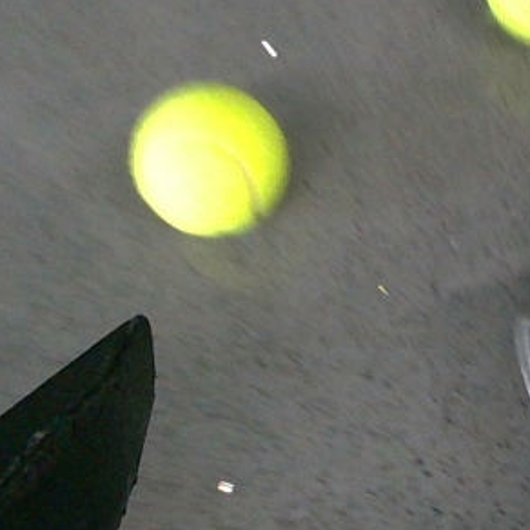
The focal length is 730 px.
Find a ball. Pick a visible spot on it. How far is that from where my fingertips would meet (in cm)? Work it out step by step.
Where the fingertips would meet: pixel (438, 350), depth ≈ 10.2 cm
Ball: pixel (207, 149), depth ≈ 30.9 cm
Ahead = object depth - fingertip depth = 30.9 - 10.2 = 20.7 cm
Right of the fingertips ≈ -8.0 cm
Down from the fingertips ≈ -4.2 cm
Total distance = √(ahead² + right² + down²) = √(20.7² + (-8.0)² + (-4.2)²) = 22.6 cm
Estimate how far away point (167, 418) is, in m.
0.307
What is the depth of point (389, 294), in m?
0.328
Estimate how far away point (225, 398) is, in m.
0.310
